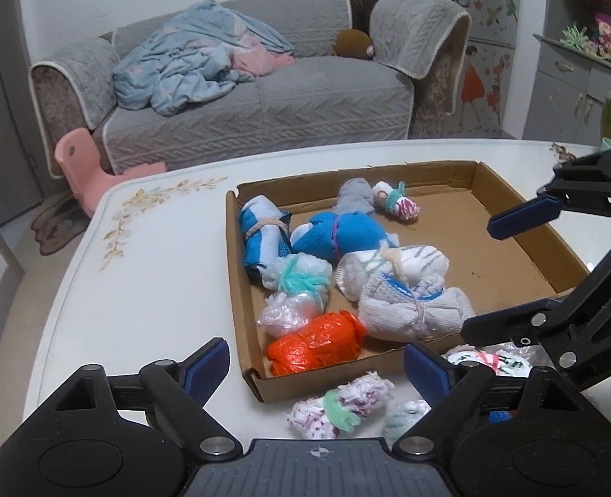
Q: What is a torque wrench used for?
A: A torque wrench is used to tighten bolts or nuts to a specific torque.
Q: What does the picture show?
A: It shows black grippers near a cardboard box of small wrapped bundles on a white table in a living room.
Q: Say the depth of the grey sofa near x=252, y=98.
A: 108.7 cm.
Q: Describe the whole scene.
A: A shallow cardboard box on a white table holds several small bundles wrapped in cloth and plastic, with a few more bundles lying outside it. Black gripper parts with blue pads reach in from the bottom and right edges. Behind the table are a grey sofa with a rumpled blue blanket on it and a small pink chair.
